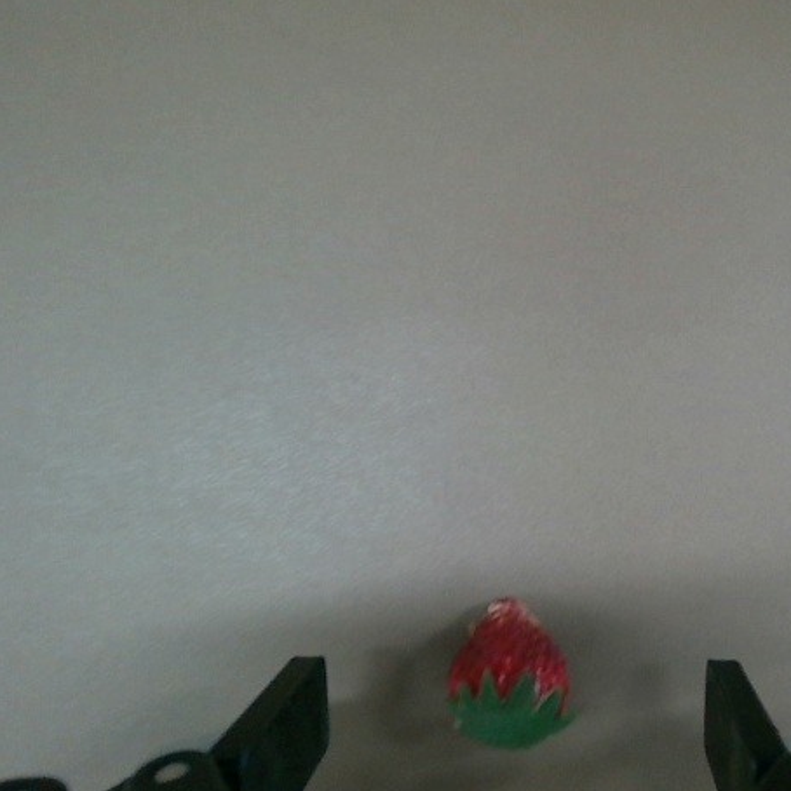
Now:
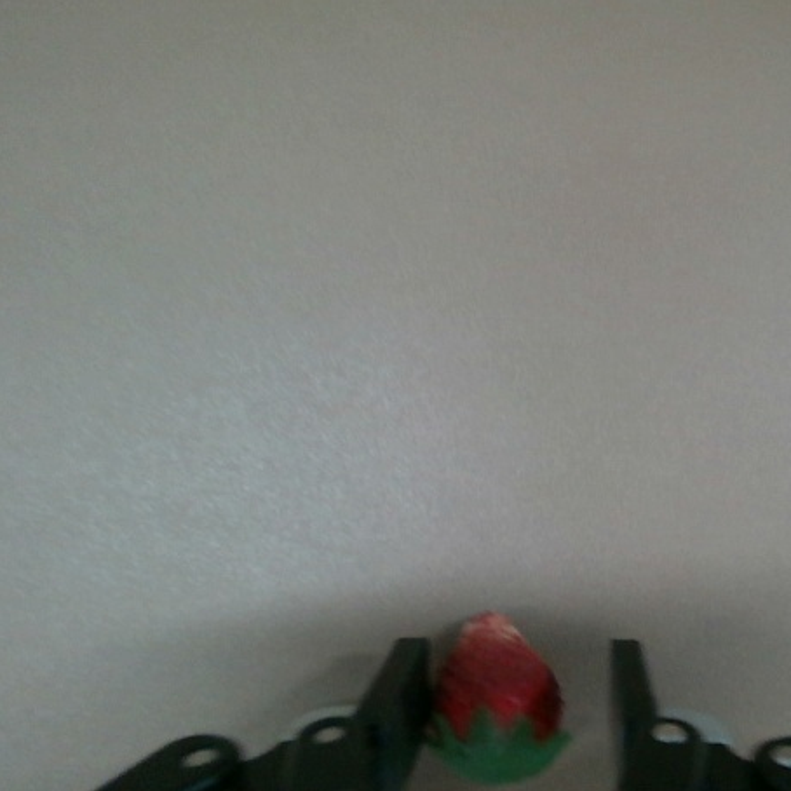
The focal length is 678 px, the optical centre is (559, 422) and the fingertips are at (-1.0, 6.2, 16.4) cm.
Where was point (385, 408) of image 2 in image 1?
[396, 412]
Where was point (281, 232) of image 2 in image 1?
[300, 249]
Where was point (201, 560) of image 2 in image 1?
[231, 549]
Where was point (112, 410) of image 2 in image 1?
[150, 414]
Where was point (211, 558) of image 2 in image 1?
[240, 547]
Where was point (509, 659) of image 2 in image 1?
[530, 637]
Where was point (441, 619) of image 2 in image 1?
[447, 604]
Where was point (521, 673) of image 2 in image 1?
[540, 650]
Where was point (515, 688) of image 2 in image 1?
[535, 662]
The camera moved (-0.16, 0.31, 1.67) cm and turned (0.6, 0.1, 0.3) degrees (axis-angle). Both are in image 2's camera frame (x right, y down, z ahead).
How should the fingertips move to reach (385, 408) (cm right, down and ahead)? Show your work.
Match in image 1: (396, 412)
Lens distortion: small
Corrected for the turn = (396, 412) rotated by (-0.6, -0.1, -0.3) degrees = (395, 420)
Parallax in y = 420 - 408 = 12 px
Pixels from centre = 420 - 422 = -2 px
Depth = (focal length * move down - pixels from centre * move ahead) / parallax = (678 * 0.31 - (-2) * 1.67) / 12 = (210.18 - (-3.34)) / 12 = 213.52 / 12 = 17.8 cm
Right of the camera = (x - centre x) * depth / focal length = (385 - 559) * 17.8 / 678 = -4.6 cm
Down from the camera = (y - centre y) * depth / focal length = (408 - 422) * 17.8 / 678 = -0.4 cm
Offset = (right, down, depth) - fingertips = (-4.6, -0.4, 17.8) - (-1.0, 6.2, 16.4) = (-3.6, -6.6, 1.4) cm
If I closed now, would that point be between the fingertips? no
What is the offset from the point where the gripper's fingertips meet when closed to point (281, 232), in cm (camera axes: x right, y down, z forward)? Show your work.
Match in image 1: (300, 249)
Lens distortion: small
Corrected for the turn = (300, 249) rotated by (-0.6, -0.1, -0.3) degrees = (298, 258)
Parallax in y = 258 - 232 = 26 px
Pixels from centre = 258 - 422 = -164 px
Depth = (focal length * move down - pixels from centre * move ahead) / parallax = (678 * 0.31 - (-164) * 1.67) / 26 = (210.18 - (-273.88)) / 26 = 484.06 / 26 = 18.6 cm
Right of the camera = (x - centre x) * depth / focal length = (281 - 559) * 18.6 / 678 = -7.6 cm
Down from the camera = (y - centre y) * depth / focal length = (232 - 422) * 18.6 / 678 = -5.2 cm
Offset = (right, down, depth) - fingertips = (-7.6, -5.2, 18.6) - (-1.0, 6.2, 16.4) = (-6.6, -11.4, 2.2) cm
If I closed now, would that point be between the fingertips? no
